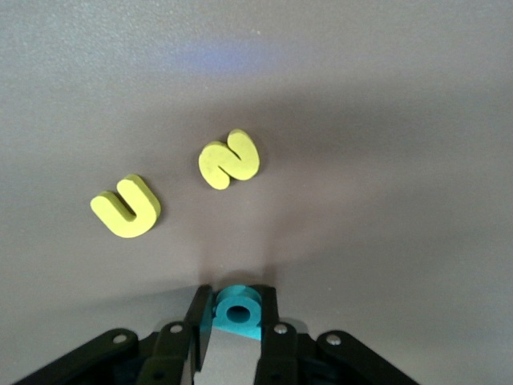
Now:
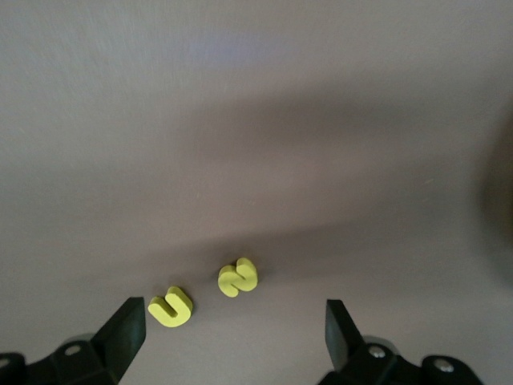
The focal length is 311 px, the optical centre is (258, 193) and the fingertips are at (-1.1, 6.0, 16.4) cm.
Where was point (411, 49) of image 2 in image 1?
out of view
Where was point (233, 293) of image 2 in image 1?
[222, 183]
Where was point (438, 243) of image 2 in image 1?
out of view
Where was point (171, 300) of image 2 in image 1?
[128, 193]
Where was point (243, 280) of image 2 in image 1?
[238, 160]
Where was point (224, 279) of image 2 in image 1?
[208, 157]
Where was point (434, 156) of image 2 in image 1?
out of view
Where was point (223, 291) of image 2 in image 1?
[206, 179]
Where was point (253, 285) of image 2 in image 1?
[253, 171]
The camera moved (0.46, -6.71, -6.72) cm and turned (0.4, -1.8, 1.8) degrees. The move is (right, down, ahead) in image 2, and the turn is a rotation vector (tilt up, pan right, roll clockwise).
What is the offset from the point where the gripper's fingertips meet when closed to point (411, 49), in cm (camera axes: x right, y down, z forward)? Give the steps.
Same point in image 1: out of view, so can't triangulate
Estimated depth ≈ 16.0 cm
Right of the camera ≈ 8.0 cm
Down from the camera ≈ -7.5 cm
From the fingertips = (right, down, depth) − fingertips = (8.0, -7.5, 16.0) − (-1.1, 6.0, 16.4) = (9.1, -13.5, -0.4) cm
Would the fingertips close on that exact spot? no
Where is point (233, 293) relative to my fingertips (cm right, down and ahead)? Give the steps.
Same point in image 1: (222, 183)
Lens distortion: small
Without the rotation = (222, 183) rotated by (-0.4, 1.8, -1.8) degrees = (232, 186)
Parallax in y = 186 − 293 = -107 px
Pixels from centre = 186 − 193 = -7 px
Depth = (focal length × move down − pixels from centre × move ahead) / parallax = (311 × (-6.71) − (-7) × (-6.72)) / (-107) = (-2086.81 − 47.04) / (-107) = -2133.85 / (-107) = 19.9 cm
Right of the camera = (x − centre x) × depth / focal length = (233 − 258) × 19.9 / 311 = -1.6 cm
Down from the camera = (y − centre y) × depth / focal length = (293 − 193) × 19.9 / 311 = 6.4 cm
From the fingertips = (right, down, depth) − fingertips = (-1.6, 6.4, 19.9) − (-1.1, 6.0, 16.4) = (-0.5, 0.4, 3.5) cm
Would the fingertips close on that exact spot? no
